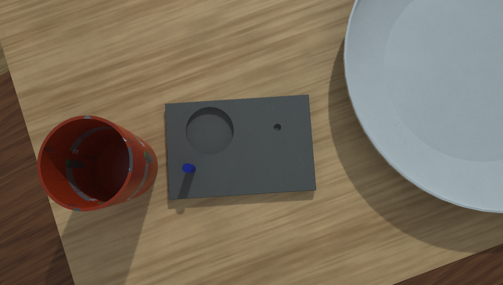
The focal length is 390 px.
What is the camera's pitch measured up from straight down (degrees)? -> 6
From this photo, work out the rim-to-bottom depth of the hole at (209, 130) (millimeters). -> 5
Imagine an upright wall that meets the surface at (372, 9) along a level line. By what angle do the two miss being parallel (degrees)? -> 63
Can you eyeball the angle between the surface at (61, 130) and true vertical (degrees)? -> 1
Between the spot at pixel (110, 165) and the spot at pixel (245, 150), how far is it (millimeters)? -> 123
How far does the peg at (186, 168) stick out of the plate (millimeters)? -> 25
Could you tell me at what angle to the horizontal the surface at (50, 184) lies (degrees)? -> 89
